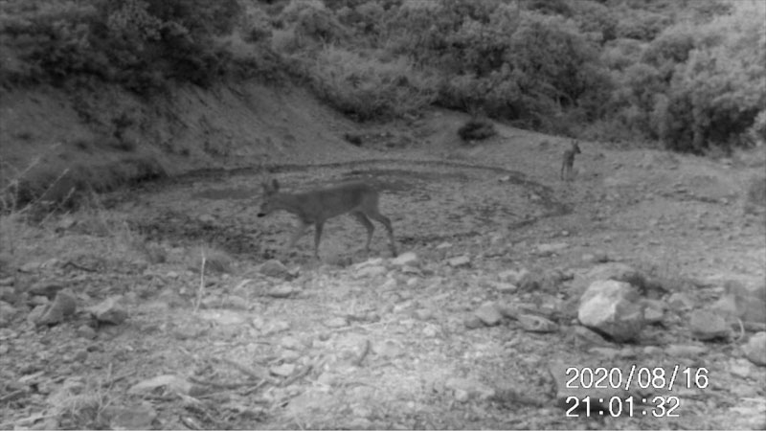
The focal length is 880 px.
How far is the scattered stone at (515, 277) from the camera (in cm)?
904.7
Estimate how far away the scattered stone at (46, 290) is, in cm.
757.0
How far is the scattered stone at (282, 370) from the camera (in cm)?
623.8
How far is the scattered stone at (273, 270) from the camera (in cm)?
956.2
